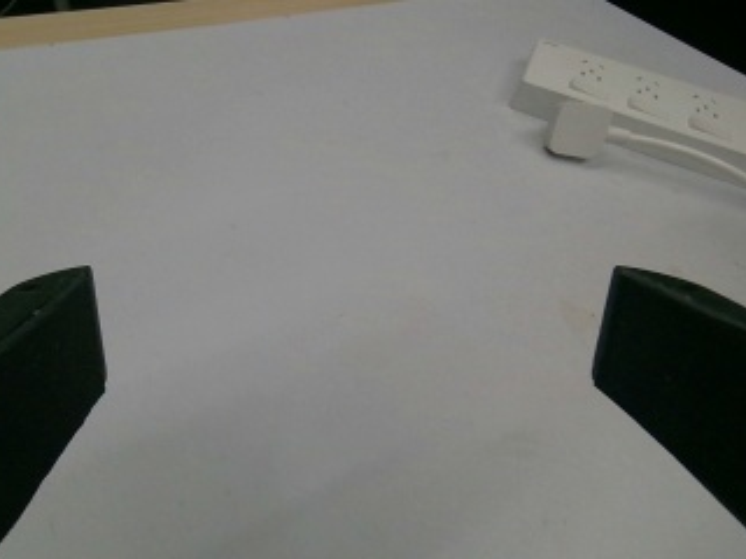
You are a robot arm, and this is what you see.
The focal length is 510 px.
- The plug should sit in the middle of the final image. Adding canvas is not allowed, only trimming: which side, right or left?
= left
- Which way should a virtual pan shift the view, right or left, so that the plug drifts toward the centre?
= right
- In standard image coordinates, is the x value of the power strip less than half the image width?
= no
